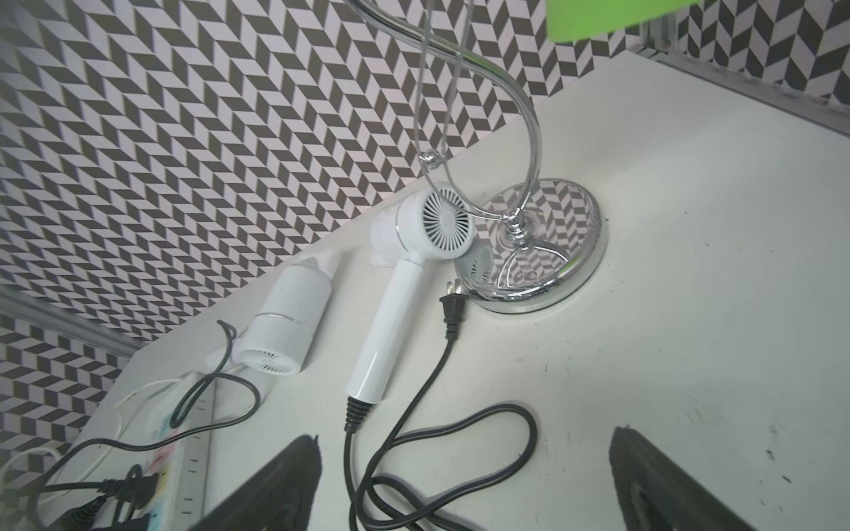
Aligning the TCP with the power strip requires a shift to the left.
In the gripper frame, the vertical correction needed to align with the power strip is 22 cm down.
